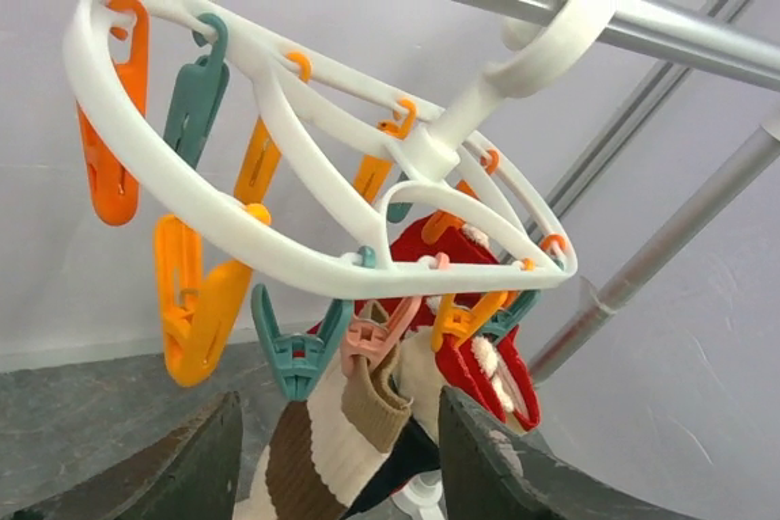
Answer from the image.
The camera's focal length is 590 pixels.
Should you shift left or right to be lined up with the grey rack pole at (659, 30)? right
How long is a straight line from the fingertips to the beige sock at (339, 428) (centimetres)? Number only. 13.2
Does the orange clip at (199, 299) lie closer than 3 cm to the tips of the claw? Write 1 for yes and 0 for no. 0
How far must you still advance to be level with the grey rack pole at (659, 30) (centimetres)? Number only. 15.1
